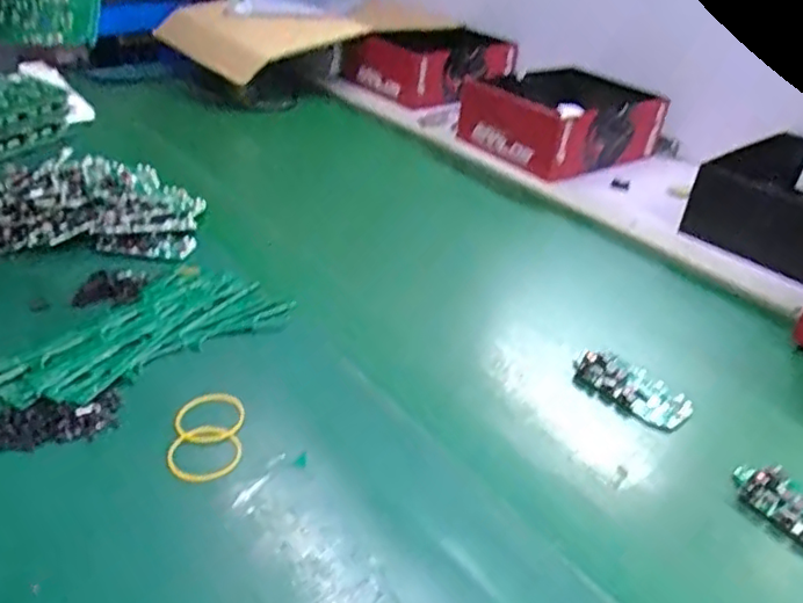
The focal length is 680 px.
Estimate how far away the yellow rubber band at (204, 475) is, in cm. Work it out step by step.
Endpoints: (166, 460), (241, 457)
Real span ≈ 5.1 cm
Apparent span = √((241 − 166)² + (460 − 457)²) = 75 px
Distance = focal length × real span / apparent span = 680 × 5.1 / 75 = 46.2 cm
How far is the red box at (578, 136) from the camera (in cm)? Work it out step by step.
Endpoints: (461, 91), (651, 153)
Real span ≈ 28.9 cm
Apparent span = √((651 − 461)² + (153 − 91)²) = 200 px
Distance = focal length × real span / apparent span = 680 × 28.9 / 200 = 98.3 cm
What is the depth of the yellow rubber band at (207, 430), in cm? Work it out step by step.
Endpoints: (174, 418), (244, 418)
Real span ≈ 5.1 cm
Apparent span = 244 − 174 = 70 px
Distance = focal length × real span / apparent span = 680 × 5.1 / 70 = 49.5 cm
